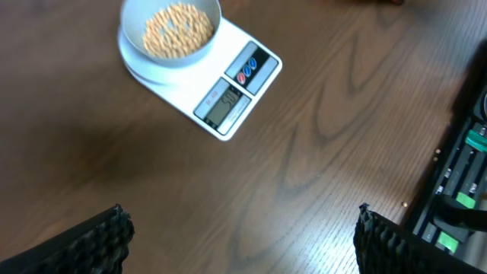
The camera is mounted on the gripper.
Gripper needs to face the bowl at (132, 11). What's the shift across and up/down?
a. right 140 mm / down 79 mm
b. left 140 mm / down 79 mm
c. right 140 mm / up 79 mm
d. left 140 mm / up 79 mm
d
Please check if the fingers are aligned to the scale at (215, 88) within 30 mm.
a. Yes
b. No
b
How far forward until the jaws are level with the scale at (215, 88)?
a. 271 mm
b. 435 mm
a
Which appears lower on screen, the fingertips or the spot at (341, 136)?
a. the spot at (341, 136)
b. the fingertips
b
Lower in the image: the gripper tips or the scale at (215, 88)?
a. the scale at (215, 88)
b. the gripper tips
b
